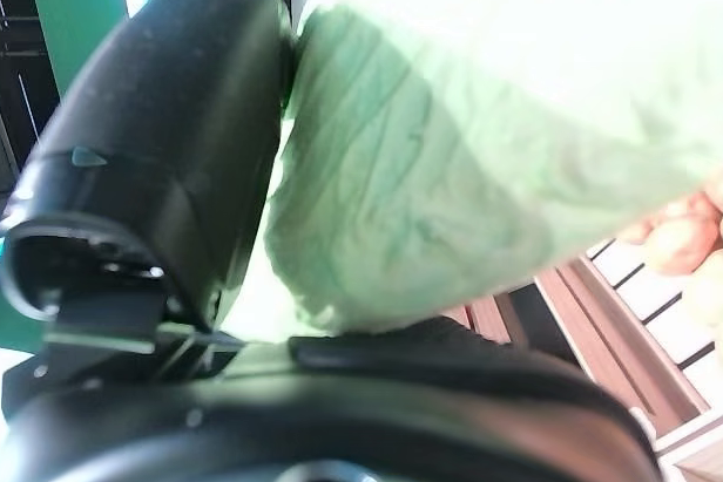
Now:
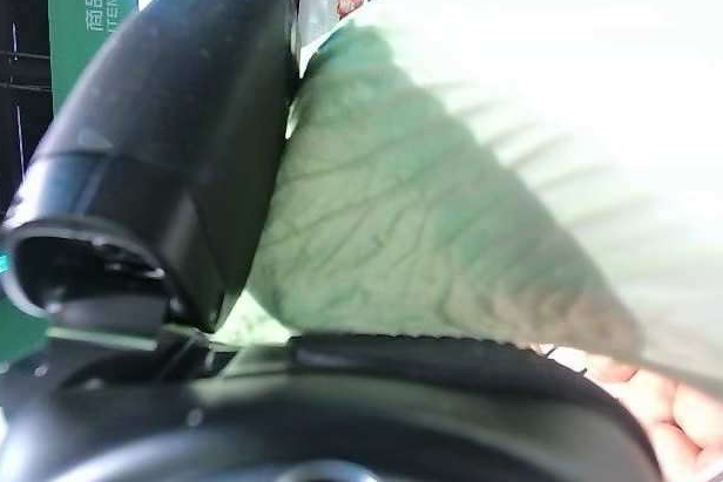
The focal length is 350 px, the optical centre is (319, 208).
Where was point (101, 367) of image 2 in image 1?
on the gripper
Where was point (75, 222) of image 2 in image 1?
on the gripper
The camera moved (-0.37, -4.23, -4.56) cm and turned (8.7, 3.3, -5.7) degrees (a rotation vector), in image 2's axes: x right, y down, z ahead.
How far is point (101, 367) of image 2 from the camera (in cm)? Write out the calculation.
In image 1: it moves with the camera, so can't triangulate
Depth ≈ 5.2 cm
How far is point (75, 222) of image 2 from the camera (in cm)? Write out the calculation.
In image 1: it moves with the camera, so can't triangulate
Depth ≈ 5.1 cm
